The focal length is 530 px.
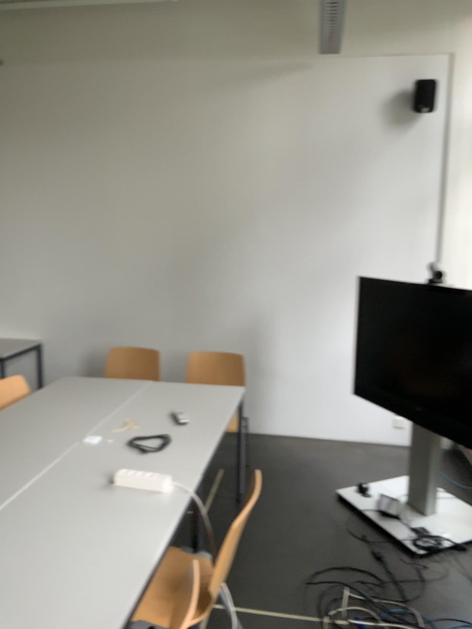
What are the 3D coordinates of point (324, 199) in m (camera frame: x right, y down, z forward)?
(0.70, -0.85, 4.17)

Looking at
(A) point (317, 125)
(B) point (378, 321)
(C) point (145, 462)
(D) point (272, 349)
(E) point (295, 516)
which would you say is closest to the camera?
(C) point (145, 462)

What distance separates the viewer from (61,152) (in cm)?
447

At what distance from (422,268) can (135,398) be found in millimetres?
2439

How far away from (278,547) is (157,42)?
3765 mm

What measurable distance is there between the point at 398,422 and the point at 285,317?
1.25 meters

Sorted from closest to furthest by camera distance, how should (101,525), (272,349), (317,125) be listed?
(101,525), (317,125), (272,349)

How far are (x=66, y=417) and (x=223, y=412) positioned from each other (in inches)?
31.5

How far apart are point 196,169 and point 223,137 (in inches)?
13.1

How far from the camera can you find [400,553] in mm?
2793

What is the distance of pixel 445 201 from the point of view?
400cm

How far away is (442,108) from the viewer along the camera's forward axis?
3.92 metres

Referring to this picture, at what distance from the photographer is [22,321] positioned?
4.71 m

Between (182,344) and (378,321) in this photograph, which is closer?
(378,321)

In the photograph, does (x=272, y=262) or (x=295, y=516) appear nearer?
(x=295, y=516)

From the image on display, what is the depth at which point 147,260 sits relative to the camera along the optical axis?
447 cm

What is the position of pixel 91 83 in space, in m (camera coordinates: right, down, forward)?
(-1.18, -1.84, 4.35)

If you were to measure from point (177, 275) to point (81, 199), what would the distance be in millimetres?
1047

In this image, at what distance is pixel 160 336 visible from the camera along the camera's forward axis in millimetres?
4520

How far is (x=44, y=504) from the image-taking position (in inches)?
71.3

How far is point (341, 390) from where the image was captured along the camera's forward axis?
434 centimetres

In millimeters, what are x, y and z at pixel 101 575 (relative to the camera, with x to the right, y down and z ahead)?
(-365, 726, 1438)

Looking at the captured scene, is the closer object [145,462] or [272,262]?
[145,462]
